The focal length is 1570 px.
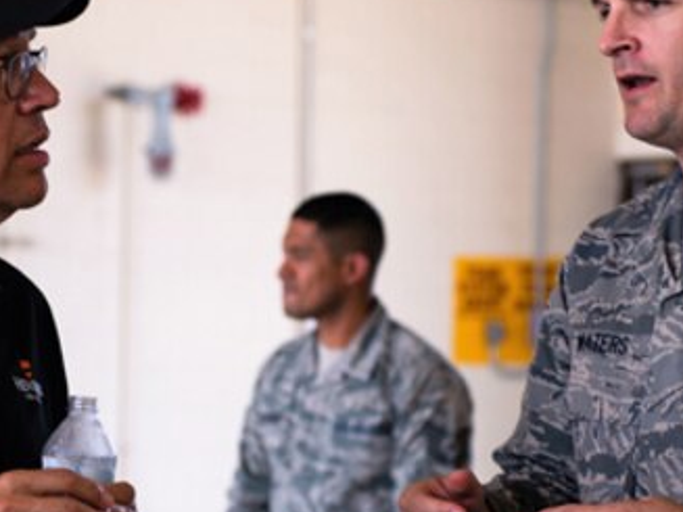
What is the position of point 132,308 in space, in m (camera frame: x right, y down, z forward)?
(-1.01, 0.25, 7.57)

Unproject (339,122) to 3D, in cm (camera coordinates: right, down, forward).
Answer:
(-1, -69, 815)

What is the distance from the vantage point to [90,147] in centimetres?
743

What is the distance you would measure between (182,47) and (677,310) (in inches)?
229

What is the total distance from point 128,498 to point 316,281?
2.19m

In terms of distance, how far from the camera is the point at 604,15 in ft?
6.96

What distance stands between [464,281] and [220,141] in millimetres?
1663

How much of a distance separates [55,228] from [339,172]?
159 cm

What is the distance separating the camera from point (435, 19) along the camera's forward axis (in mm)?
8471

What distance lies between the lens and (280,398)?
4.05 meters

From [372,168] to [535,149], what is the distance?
1.09 meters

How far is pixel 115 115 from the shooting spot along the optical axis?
7.47m

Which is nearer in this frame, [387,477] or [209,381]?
[387,477]

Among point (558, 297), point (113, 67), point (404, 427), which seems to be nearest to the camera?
point (558, 297)

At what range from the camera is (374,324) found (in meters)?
4.03

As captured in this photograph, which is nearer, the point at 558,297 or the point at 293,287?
the point at 558,297

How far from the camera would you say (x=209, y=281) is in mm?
7780

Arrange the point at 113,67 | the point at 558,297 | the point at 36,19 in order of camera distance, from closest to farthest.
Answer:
the point at 36,19, the point at 558,297, the point at 113,67

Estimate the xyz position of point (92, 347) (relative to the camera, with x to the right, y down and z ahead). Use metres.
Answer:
(-1.18, 0.44, 7.43)

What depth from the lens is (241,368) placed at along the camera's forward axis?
25.9 ft

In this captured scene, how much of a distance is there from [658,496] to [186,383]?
19.2 ft

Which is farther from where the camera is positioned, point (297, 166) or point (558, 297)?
point (297, 166)

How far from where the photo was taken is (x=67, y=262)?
7.36 metres
